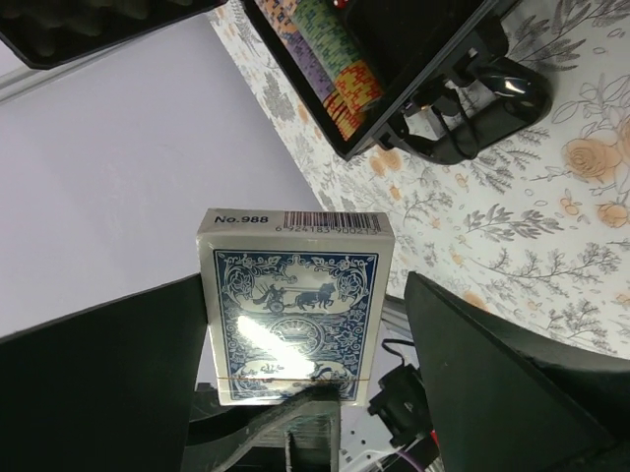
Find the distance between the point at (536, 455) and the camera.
That's 6.7 cm.
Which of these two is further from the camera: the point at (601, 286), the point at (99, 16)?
The more distant is the point at (99, 16).
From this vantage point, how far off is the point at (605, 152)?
Its depth is about 21.6 cm.
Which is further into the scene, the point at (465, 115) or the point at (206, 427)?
The farther one is the point at (465, 115).
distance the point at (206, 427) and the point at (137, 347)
approx 15.0 cm
